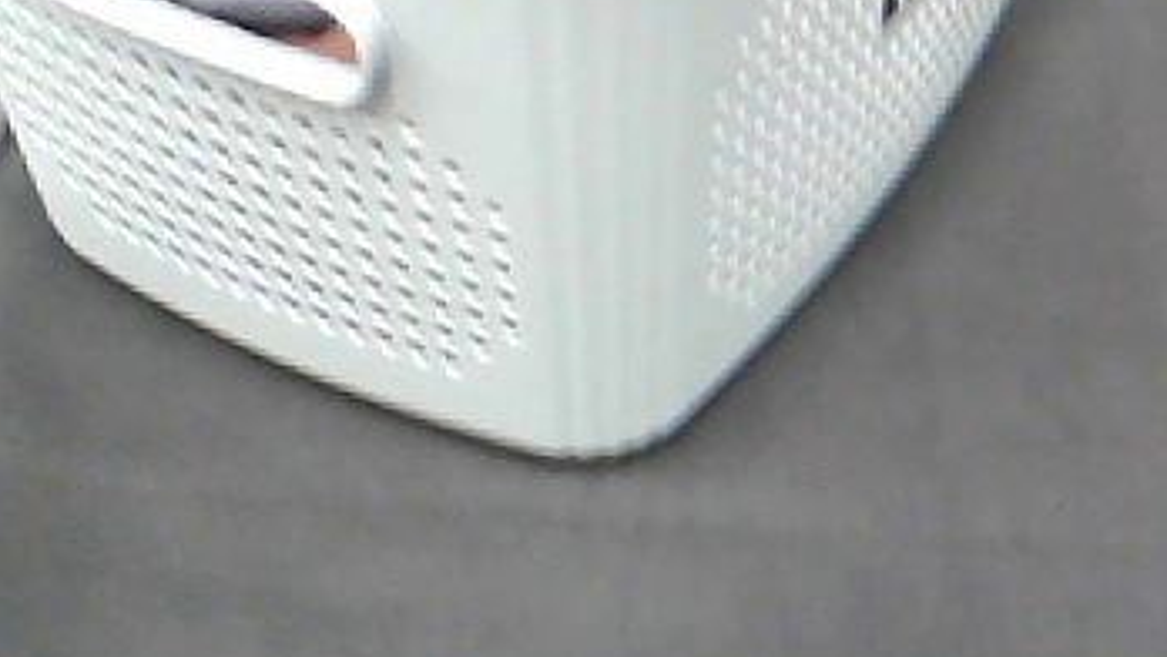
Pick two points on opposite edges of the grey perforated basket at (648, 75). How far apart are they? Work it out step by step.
Physical size: about 30.8 cm
Opposite edges: (1, 97), (954, 97)
Apparent size = 954 - 1 = 953 px
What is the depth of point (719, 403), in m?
0.514
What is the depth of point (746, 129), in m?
0.441
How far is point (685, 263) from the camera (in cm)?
44.8
